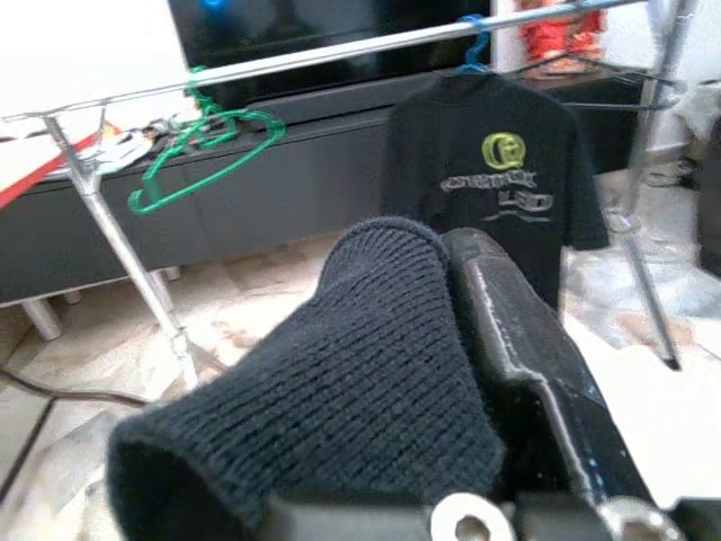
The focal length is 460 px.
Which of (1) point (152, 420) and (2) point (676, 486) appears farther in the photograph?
(2) point (676, 486)

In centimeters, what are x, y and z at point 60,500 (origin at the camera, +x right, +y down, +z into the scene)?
(-72.8, 58.4, 109.0)

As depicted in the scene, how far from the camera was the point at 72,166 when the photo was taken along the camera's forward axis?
786 mm

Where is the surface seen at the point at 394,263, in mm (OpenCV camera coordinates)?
(5, 0, 72)

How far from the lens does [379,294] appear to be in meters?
0.067

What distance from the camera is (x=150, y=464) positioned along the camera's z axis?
0.223 feet

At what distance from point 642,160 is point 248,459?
1.133m

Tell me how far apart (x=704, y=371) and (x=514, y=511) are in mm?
1506

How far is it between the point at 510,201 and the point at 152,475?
2.716 feet

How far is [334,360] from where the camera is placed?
0.067 meters

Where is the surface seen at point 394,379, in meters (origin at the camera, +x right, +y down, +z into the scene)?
(0.005, 0.017, 0.064)

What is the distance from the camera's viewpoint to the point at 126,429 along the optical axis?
6.8cm

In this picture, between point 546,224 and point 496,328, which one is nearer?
point 496,328

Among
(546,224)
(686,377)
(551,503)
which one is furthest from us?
(686,377)

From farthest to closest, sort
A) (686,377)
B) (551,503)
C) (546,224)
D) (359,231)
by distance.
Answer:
(686,377)
(546,224)
(359,231)
(551,503)

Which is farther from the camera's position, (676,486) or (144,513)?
(676,486)

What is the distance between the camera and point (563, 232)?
80.6 cm

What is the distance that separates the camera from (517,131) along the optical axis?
78.3 cm

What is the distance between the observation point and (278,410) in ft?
0.227

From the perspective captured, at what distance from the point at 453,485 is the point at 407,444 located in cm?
1.0

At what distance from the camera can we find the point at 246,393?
0.071 metres

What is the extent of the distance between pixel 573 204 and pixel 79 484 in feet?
4.283
